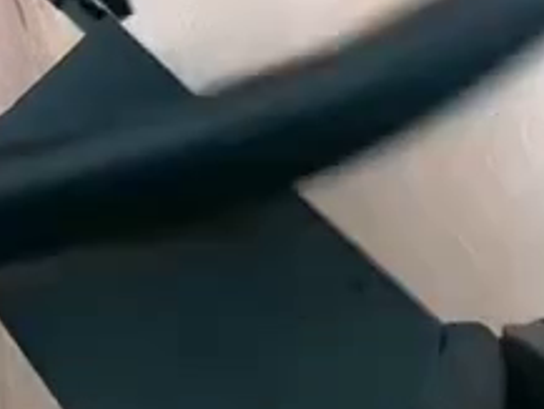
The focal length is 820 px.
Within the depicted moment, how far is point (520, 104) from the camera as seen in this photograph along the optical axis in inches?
6.52

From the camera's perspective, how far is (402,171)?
171mm

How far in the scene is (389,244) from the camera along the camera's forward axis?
0.166m

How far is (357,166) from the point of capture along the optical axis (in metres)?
0.176

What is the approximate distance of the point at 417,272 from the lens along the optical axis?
0.530 feet

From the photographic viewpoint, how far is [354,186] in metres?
0.174
